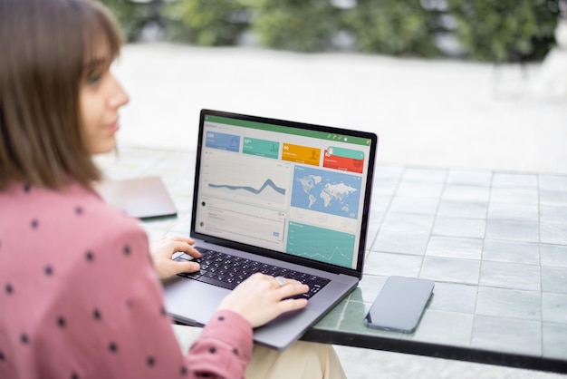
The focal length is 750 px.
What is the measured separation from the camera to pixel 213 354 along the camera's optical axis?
45.9 inches

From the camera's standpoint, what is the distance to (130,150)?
255 cm

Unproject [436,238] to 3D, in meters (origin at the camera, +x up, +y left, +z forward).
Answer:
(-0.12, -0.37, 1.83)

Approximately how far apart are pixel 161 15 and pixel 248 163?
8124 millimetres

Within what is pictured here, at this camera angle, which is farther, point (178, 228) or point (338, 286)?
point (178, 228)

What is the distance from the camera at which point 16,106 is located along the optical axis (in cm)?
96

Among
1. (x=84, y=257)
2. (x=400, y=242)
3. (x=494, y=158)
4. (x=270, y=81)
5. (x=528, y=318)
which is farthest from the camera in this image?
(x=270, y=81)

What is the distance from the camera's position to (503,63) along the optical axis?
7.75m

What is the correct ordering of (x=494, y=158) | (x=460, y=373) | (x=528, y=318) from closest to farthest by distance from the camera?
(x=528, y=318)
(x=460, y=373)
(x=494, y=158)

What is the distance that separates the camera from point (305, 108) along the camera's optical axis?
6.19 m

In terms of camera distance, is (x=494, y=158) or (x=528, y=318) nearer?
(x=528, y=318)

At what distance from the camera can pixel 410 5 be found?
26.1 feet

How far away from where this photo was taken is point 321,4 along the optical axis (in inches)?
326

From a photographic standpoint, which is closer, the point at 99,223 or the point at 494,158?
the point at 99,223

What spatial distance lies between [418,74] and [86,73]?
6645 millimetres

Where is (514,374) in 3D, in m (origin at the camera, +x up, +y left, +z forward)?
(-0.63, -0.78, 2.56)

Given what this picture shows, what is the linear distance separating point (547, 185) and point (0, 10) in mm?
1654

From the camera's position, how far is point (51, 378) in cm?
101

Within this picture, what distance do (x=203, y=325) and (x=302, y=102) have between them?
513 centimetres

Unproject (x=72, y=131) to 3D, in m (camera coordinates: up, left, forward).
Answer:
(0.08, 0.28, 1.00)

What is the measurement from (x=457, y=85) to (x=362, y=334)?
5901 millimetres

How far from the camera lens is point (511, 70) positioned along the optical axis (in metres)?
7.64

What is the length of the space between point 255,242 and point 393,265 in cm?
31
